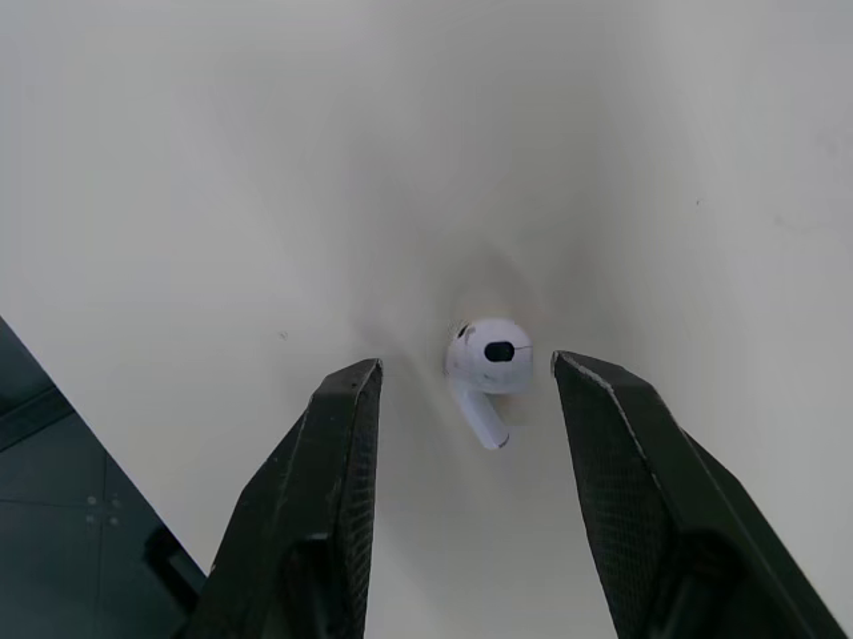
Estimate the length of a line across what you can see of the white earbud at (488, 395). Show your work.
Physical size ≈ 2.7 cm
Edges: (488, 318), (488, 447)
Apparent size = 447 - 318 = 129 px
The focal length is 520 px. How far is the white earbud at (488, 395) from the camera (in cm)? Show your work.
Depth = focal length * physical size / apparent size = 520 * 2.7 / 129 = 10.9 cm
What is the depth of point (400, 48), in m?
0.10
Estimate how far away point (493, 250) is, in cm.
10.7
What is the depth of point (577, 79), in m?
0.10
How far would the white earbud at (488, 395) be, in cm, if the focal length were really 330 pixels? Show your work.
Depth = focal length * physical size / apparent size = 330 * 2.7 / 129 = 6.9 cm
